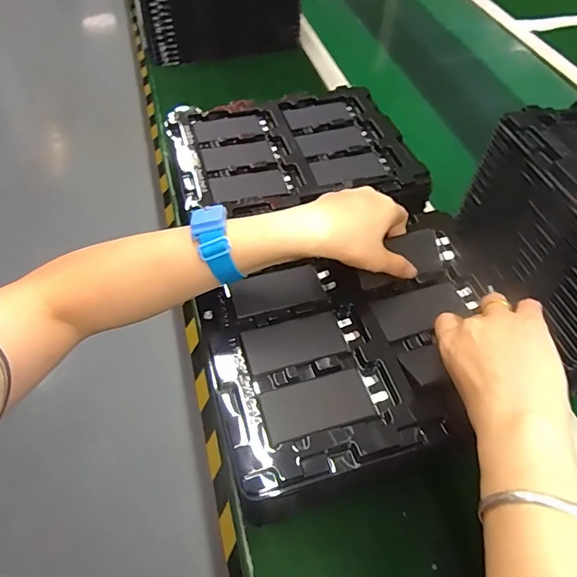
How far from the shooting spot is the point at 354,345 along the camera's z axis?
0.406 metres

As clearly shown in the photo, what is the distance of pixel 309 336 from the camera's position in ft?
1.339

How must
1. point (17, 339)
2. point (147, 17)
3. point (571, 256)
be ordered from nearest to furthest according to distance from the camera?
point (17, 339) < point (571, 256) < point (147, 17)

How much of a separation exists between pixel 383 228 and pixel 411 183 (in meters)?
0.169

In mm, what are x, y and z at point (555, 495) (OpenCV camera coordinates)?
(126, 97, 222)

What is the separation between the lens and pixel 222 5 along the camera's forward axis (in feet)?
2.714

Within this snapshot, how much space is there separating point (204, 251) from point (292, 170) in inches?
9.23

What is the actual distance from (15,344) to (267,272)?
8.51 inches

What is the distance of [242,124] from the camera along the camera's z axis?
606 mm

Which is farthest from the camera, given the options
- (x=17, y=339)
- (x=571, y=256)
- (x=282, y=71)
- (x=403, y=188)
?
(x=282, y=71)

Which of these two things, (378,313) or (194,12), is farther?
(194,12)

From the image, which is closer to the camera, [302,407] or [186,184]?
[302,407]

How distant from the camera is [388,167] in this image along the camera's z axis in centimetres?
55.7

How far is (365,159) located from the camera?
56.7cm

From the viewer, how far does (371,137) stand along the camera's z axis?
1.935ft

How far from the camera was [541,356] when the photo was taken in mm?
283

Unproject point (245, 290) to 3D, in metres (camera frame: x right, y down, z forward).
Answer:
(-0.039, 0.002, 0.437)

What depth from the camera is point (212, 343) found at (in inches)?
15.92

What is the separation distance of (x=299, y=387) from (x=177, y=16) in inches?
29.02

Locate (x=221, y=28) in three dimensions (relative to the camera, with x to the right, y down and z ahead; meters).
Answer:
(-0.121, -0.471, 0.856)

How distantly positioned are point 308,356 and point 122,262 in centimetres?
16.7

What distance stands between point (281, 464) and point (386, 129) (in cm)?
43.4

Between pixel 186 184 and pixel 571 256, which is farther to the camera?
pixel 186 184
